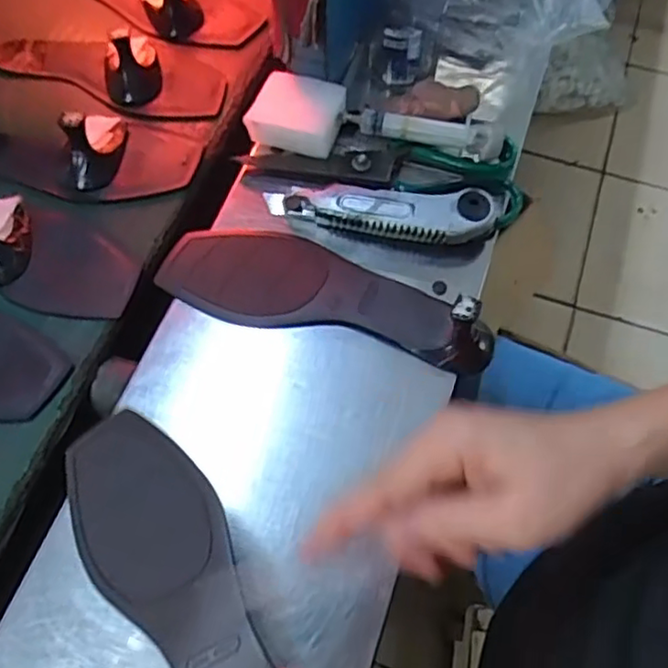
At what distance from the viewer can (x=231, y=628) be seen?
11.04 inches

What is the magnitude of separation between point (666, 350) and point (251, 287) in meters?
1.214

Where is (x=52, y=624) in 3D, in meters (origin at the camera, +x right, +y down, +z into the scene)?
(-0.152, 0.157, 0.342)

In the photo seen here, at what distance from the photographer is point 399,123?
19.07 inches

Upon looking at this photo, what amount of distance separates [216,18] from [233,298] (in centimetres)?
31.5

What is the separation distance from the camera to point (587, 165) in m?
1.629

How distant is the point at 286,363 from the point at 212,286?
75 mm

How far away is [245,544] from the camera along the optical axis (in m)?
0.366

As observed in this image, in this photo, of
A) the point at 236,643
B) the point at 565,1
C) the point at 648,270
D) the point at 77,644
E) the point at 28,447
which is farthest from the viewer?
the point at 648,270

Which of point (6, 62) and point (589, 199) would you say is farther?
point (589, 199)

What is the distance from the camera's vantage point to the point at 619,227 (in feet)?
5.207

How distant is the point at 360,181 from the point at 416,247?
0.067 metres

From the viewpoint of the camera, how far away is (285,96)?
1.594ft

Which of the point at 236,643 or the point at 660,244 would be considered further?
the point at 660,244

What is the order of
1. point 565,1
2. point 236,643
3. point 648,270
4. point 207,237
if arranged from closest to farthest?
point 236,643, point 207,237, point 565,1, point 648,270

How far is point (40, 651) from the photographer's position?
336 mm

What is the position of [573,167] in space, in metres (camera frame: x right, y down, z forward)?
(0.605, -0.418, 1.618)

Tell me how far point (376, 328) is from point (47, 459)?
8.98 inches

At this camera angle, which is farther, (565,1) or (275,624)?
(565,1)

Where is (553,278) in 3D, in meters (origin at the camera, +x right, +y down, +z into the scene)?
(0.527, -0.132, 1.530)

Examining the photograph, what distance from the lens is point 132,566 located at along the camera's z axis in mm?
303

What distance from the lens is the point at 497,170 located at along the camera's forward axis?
48.5cm

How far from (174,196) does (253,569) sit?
292 millimetres
